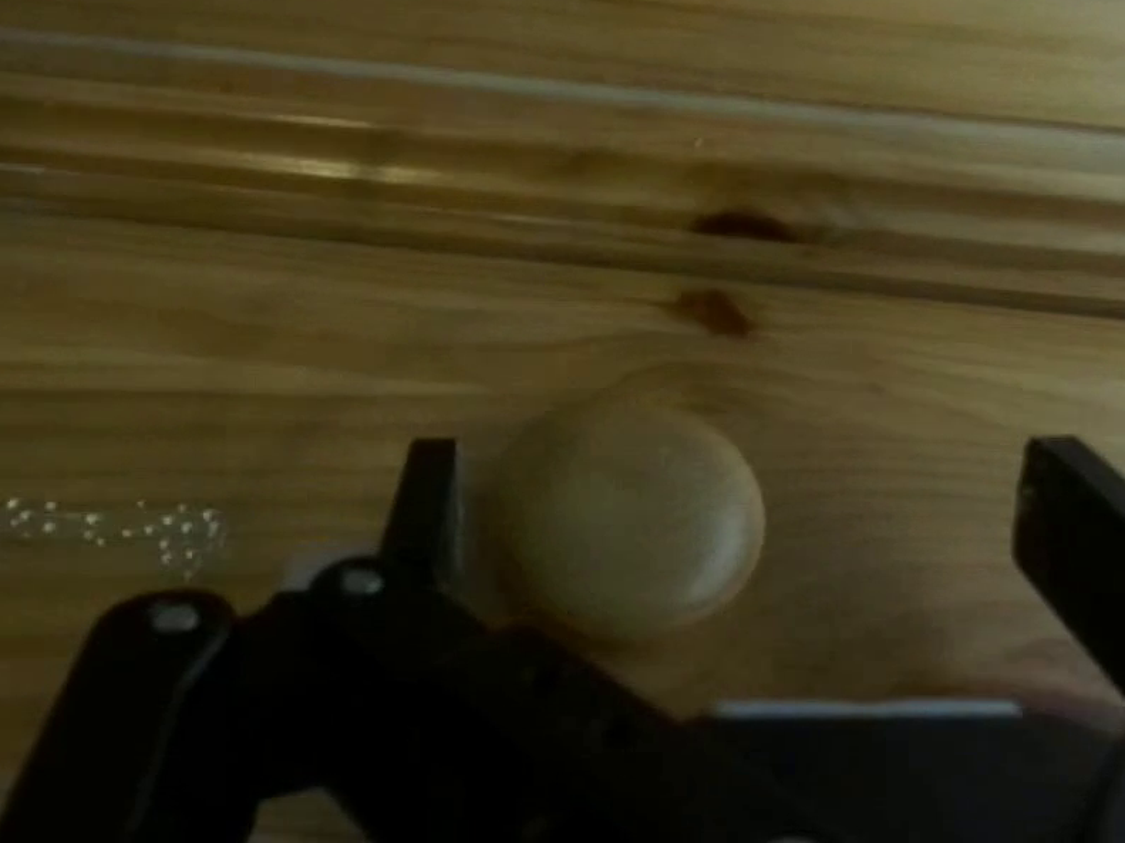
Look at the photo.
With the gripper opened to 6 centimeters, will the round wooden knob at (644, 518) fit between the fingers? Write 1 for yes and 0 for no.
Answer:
1
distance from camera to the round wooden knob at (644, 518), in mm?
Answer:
168 millimeters
